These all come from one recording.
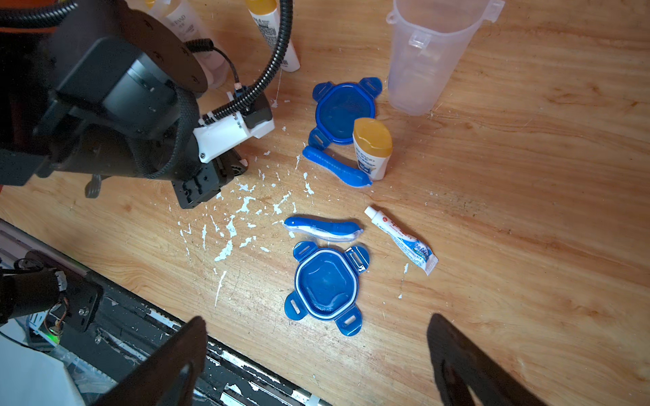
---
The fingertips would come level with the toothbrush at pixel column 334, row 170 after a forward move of 23.2 cm.
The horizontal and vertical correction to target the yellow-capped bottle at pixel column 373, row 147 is 4.7 cm right and 3.5 cm up.
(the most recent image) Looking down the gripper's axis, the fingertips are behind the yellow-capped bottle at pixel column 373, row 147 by 13.8 cm.
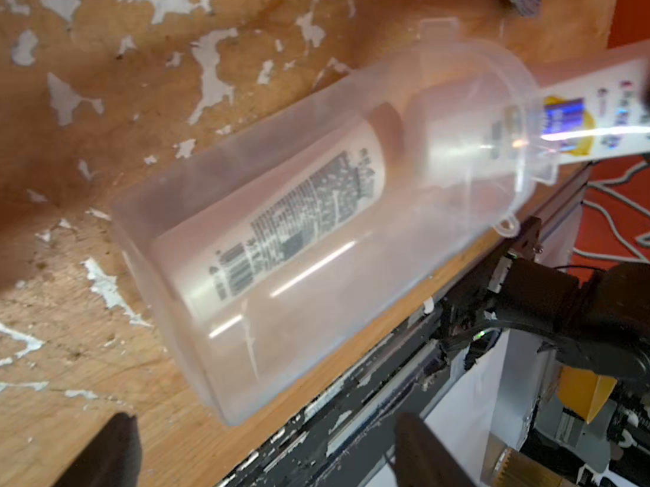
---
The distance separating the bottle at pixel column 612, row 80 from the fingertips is 17.6 cm.
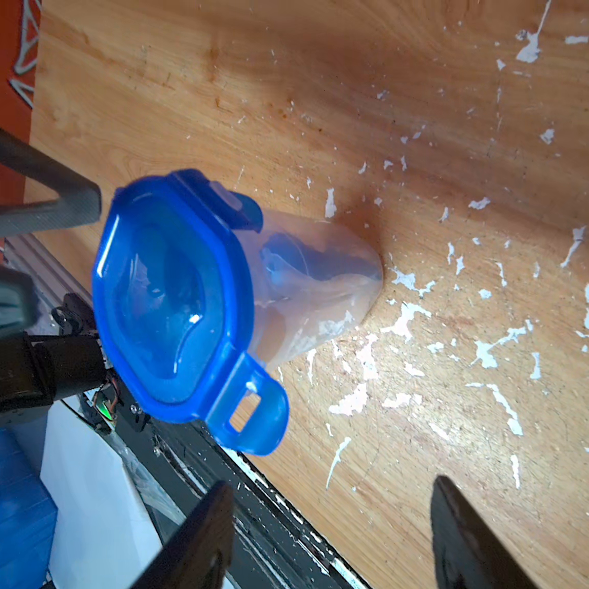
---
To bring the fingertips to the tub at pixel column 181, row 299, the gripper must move 5.4 cm left, 3.4 cm up and 4.5 cm forward.
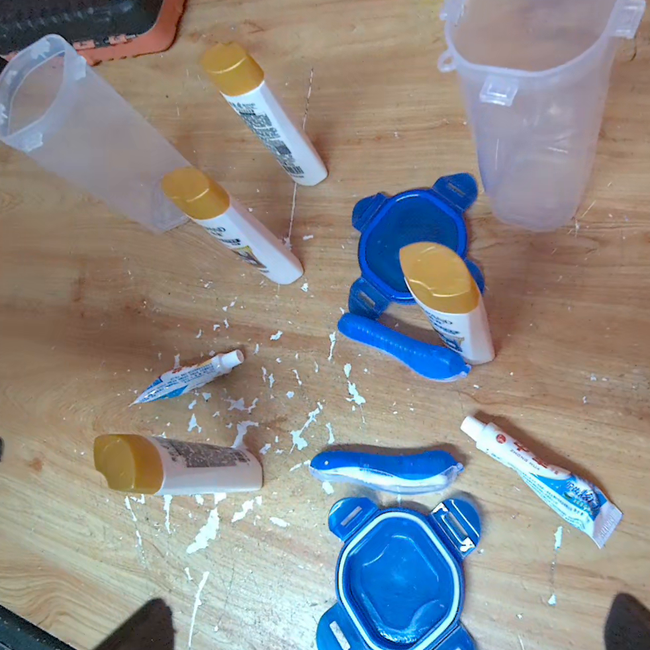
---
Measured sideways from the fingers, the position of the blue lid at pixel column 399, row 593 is 0.3 cm right.
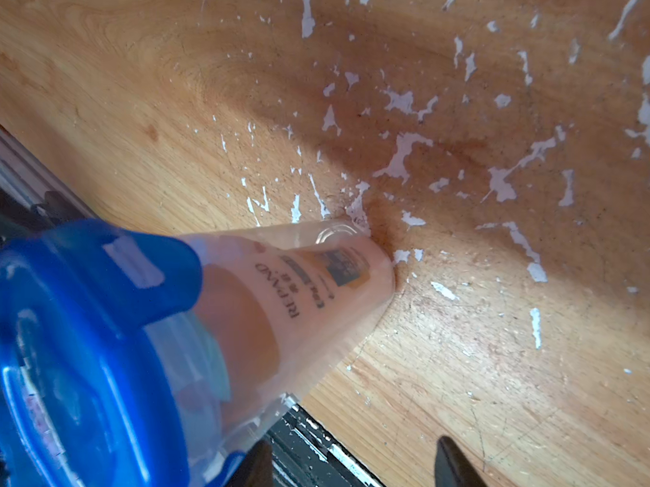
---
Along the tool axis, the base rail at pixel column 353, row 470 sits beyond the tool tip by 9.1 cm.
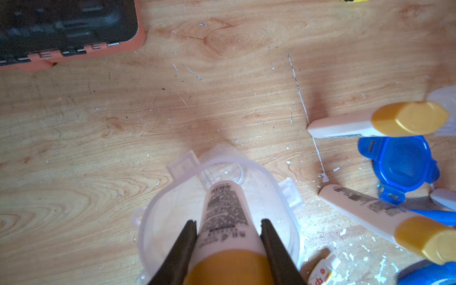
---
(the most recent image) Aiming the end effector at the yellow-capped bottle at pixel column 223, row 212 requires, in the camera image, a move up.
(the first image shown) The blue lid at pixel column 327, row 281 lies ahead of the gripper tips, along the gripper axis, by 16.5 cm.
